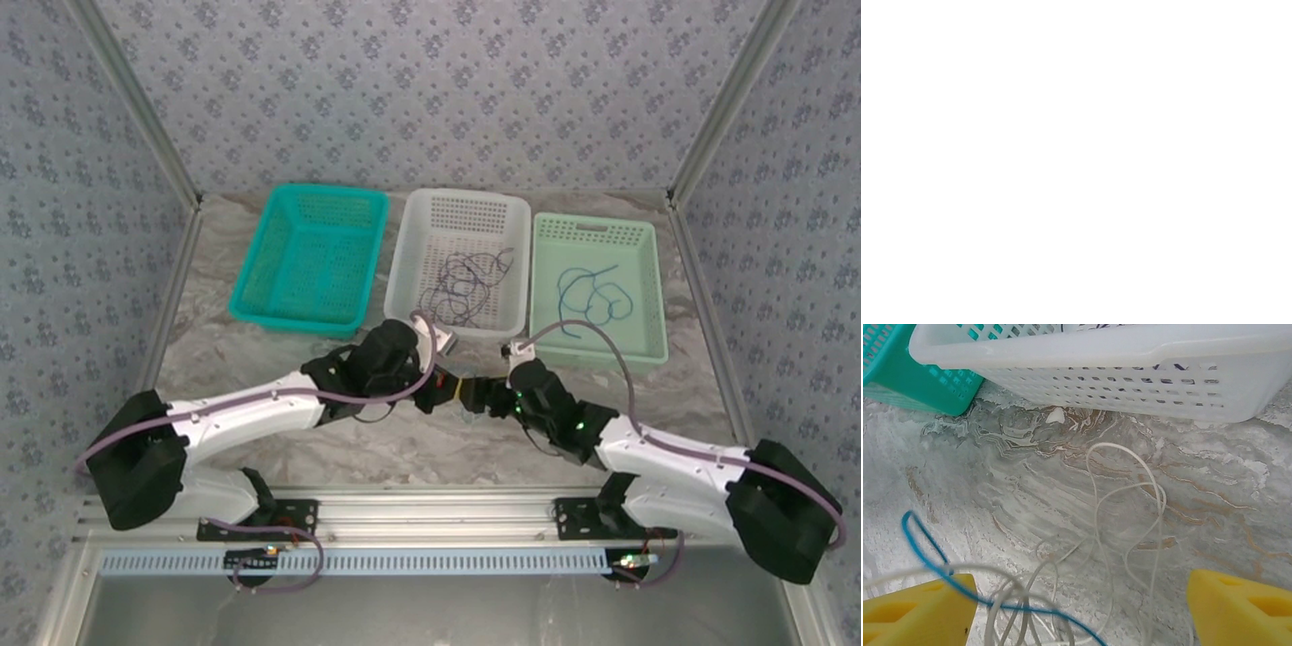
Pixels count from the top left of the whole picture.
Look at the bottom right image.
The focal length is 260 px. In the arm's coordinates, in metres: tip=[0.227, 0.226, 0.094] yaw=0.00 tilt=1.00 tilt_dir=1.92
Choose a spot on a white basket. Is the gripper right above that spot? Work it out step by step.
White basket: at (1265, 371)
Spot straight below the gripper: (1142, 596)
Offset right in the picture ≈ 0.079 m
Offset up in the picture ≈ 0.074 m
Picture right, in the arm's axes = (cos(yaw), sin(yaw)) = (cos(0.00), sin(0.00)) = (1.000, 0.000)
Picture up, in the arm's axes = (-sin(yaw), cos(yaw)) = (0.000, 1.000)
Move = offset right × picture right + offset up × picture up = 0.079 × (1.000, 0.000) + 0.074 × (0.000, 1.000) = (0.079, 0.074) m
Target = tip + move = (0.227, 0.226) + (0.079, 0.074) = (0.306, 0.300) m
Distance to move = √(0.079² + 0.074²) = 0.108 m
Lined up (within 0.02 m)? 0.108 ≥ 0.02, so no
